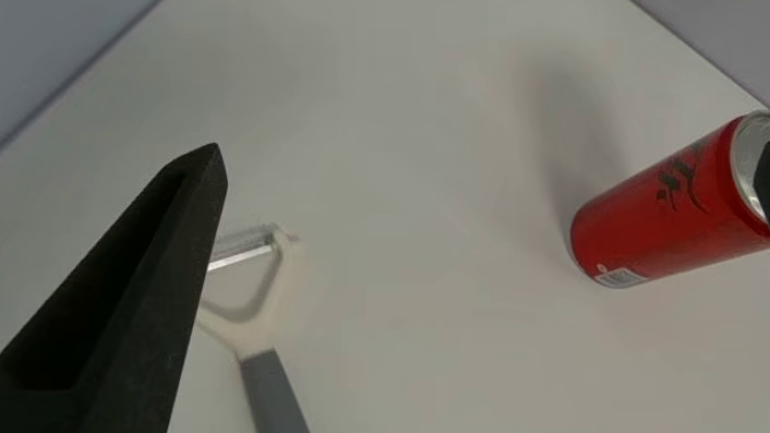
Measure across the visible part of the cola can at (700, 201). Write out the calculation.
True size ≈ 5.3 cm
Opposite edges: (674, 154), (732, 258)
Size in the image = √((732 - 674)² + (258 - 154)²) = 119 px
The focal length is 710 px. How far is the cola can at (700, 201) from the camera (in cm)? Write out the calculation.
Distance from the camera = focal length · true size / size in the image = 710 · 5.3 / 119 = 31.6 cm
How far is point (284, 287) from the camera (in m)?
0.37
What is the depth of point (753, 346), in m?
0.44
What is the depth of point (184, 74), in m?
0.39
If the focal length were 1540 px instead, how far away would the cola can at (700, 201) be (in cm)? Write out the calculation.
Distance from the camera = focal length · true size / size in the image = 1540 · 5.3 / 119 = 68.6 cm
